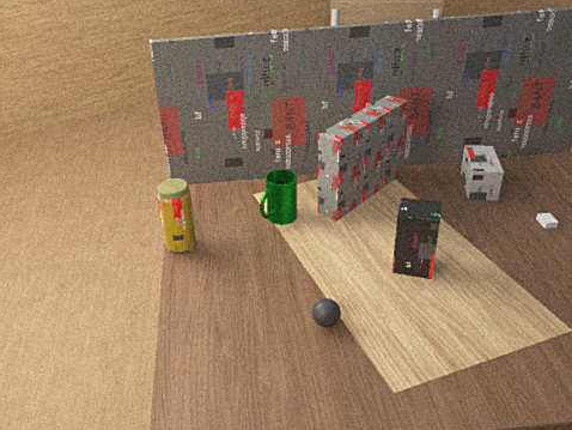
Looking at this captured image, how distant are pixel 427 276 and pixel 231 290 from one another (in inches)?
14.79

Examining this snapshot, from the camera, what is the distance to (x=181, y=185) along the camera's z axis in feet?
3.781

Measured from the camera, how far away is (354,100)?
1.535 metres

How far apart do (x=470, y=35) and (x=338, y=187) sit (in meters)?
0.571

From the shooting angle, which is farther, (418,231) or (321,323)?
(418,231)

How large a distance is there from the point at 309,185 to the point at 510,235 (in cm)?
46.5

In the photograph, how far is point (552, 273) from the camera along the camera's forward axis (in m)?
1.148

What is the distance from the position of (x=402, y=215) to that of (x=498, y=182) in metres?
0.374

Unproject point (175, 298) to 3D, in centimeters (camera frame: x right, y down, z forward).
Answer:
(-21.1, 15.9, 110.1)

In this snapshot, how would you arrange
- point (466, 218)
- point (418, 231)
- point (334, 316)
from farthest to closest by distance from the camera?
point (466, 218)
point (418, 231)
point (334, 316)

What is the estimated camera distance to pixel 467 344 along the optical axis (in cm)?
99.9

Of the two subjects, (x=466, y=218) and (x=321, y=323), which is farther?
(x=466, y=218)

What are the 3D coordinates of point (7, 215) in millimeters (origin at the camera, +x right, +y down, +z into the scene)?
(-1275, 1, 2596)

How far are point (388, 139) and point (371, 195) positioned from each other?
137mm

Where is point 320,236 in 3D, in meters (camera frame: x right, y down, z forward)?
(0.073, 0.046, 1.258)

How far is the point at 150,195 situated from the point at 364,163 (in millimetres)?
1623

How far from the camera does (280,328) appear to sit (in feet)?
3.390

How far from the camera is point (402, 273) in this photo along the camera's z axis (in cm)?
114.7

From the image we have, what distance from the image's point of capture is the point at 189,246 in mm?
1206

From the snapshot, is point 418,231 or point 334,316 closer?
point 334,316

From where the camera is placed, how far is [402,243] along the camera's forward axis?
110.9 centimetres

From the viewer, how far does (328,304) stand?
3.315 feet

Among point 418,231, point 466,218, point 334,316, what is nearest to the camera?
point 334,316
